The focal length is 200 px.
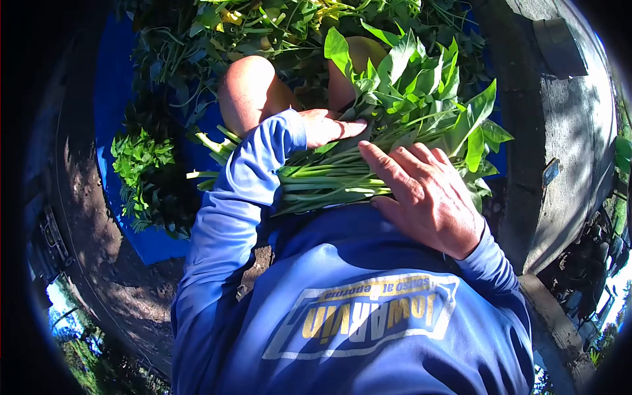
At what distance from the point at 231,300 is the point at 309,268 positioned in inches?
4.73

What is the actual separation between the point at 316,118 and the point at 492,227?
1.04 m

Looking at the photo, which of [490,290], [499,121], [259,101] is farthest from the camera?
[499,121]

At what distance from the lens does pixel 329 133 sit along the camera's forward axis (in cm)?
26.5

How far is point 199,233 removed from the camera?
22.3cm

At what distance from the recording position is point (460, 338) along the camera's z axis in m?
0.13

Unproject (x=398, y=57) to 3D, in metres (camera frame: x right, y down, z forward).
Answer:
(0.087, -0.201, 0.215)

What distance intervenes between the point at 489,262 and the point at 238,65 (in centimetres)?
47.3

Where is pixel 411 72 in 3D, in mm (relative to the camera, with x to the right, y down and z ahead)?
(123, -210, 258)

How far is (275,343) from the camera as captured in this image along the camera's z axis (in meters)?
0.15

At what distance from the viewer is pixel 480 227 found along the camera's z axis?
19.3 cm

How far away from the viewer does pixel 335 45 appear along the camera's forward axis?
248mm

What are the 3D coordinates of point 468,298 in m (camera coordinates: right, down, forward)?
(0.160, 0.114, 0.184)

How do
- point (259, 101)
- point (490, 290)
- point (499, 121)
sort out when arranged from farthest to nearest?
point (499, 121) → point (259, 101) → point (490, 290)

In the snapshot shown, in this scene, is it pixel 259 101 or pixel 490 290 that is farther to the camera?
pixel 259 101

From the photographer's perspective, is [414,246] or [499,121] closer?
[414,246]

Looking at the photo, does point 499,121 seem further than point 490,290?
Yes

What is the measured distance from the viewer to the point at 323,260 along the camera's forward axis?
0.775 ft

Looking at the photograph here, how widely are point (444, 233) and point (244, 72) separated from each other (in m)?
0.36

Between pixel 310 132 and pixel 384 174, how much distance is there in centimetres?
11.0

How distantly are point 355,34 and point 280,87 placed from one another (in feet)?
1.17

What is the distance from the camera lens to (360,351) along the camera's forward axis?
0.459 ft

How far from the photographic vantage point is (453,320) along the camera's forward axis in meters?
0.15
